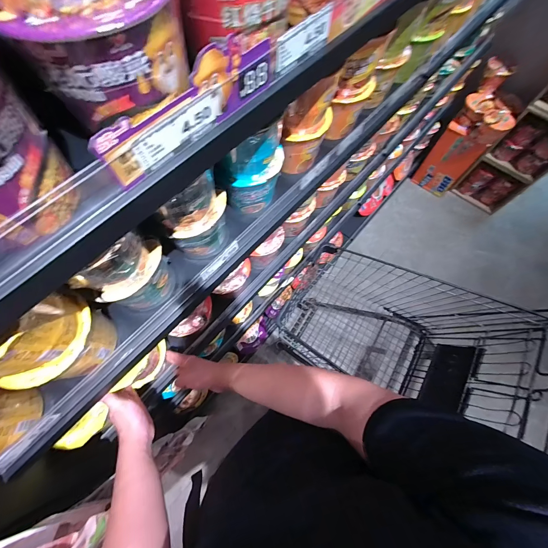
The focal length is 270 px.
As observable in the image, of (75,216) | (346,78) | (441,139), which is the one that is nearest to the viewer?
(75,216)

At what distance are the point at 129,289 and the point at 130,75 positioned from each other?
279mm

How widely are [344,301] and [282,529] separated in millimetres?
864

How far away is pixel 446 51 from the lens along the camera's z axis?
0.717 meters

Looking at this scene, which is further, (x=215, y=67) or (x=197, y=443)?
(x=197, y=443)

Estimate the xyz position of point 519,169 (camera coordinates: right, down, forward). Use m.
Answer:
(1.221, -0.521, 1.345)

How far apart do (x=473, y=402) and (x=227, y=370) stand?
0.656 meters

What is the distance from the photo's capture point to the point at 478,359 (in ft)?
2.496

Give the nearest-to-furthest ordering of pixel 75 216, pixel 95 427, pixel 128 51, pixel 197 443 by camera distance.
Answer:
1. pixel 128 51
2. pixel 75 216
3. pixel 95 427
4. pixel 197 443

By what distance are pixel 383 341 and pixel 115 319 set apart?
88.9 cm

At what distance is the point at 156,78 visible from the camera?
8.18 inches

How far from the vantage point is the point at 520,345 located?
2.136 ft

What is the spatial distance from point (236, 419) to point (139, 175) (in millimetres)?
1189

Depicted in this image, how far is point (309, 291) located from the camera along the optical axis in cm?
115.0

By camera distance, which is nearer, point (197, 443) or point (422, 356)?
point (422, 356)

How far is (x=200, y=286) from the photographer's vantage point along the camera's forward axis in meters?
0.498

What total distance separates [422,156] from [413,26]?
1164 mm

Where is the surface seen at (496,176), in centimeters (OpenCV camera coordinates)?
(114.0, -50.2, 138.7)

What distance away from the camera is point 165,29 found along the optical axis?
0.191 metres

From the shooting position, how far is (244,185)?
0.469m

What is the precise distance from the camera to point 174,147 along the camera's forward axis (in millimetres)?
261

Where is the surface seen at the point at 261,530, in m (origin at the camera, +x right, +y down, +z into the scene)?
(-0.013, 0.267, 0.282)

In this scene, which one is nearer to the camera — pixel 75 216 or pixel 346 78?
pixel 75 216
